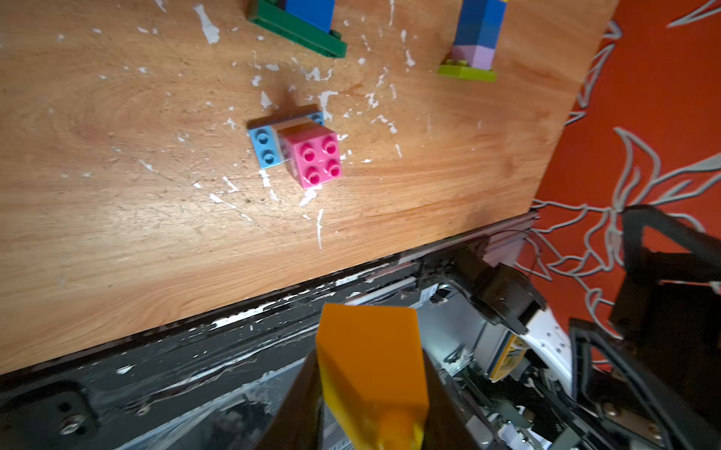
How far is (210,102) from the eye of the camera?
0.183 metres

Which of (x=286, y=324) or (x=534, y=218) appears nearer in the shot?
(x=286, y=324)

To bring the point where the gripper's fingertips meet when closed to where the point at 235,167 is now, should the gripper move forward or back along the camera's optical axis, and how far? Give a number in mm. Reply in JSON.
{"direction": "forward", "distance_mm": 116}

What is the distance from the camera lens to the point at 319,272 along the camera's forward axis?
1.027 ft

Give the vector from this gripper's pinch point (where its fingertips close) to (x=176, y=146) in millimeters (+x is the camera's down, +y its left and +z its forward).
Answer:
(-99, 137, 88)

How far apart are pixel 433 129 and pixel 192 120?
10.02 inches

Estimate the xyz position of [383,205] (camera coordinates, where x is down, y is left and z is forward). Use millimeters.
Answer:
(-15, -25, 325)

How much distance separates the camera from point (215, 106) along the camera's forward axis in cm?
18.6

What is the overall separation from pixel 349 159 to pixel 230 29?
0.138 m

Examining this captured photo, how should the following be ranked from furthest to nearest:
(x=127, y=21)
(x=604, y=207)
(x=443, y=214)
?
(x=604, y=207)
(x=443, y=214)
(x=127, y=21)

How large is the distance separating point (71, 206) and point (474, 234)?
21.06 inches

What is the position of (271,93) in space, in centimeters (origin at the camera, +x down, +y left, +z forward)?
(-9.4, 7.4, 20.3)

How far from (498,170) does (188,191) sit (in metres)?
0.456

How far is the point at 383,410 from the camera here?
0.066m

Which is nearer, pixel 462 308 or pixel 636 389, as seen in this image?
pixel 636 389

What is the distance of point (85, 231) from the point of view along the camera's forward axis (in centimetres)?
17.5

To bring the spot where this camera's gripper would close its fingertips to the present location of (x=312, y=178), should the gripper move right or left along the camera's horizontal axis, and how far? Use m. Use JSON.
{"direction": "left", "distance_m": 0.036}

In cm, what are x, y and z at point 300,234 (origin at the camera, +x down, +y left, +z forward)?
(1.7, 7.0, 27.5)

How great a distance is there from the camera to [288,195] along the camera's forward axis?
248 mm

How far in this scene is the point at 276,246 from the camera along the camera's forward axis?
0.868 feet

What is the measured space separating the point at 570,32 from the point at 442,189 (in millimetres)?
312

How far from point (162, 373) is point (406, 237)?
1.053ft

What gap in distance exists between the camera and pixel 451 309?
1.966ft

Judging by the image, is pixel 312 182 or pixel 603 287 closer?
pixel 312 182

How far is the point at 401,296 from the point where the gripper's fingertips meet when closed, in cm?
36.1

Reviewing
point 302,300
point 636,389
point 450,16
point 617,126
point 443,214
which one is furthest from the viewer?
point 617,126

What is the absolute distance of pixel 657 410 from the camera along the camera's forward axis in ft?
0.550
